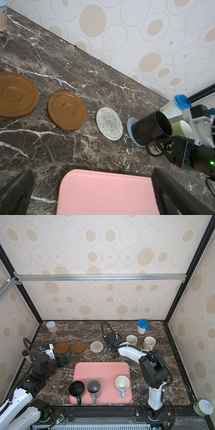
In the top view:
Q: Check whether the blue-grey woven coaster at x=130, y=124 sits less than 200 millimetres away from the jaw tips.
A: no
